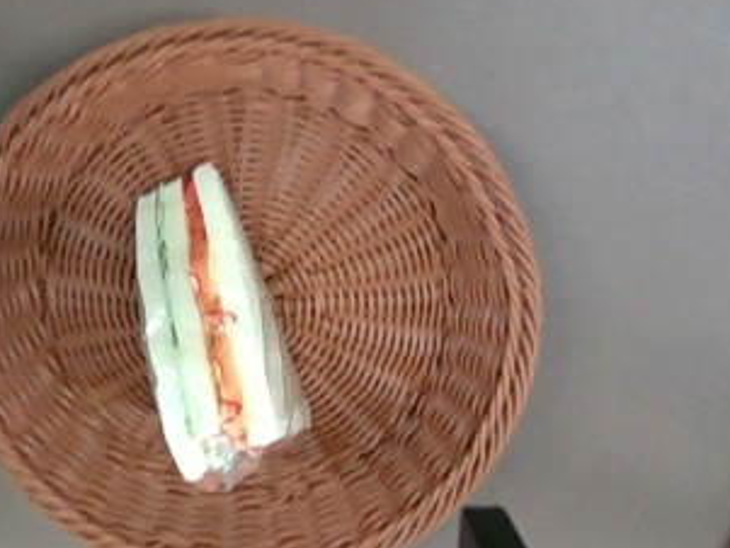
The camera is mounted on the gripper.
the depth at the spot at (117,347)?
roughly 0.509 metres
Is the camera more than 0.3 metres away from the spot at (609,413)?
yes
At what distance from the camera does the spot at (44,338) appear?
roughly 0.502 metres
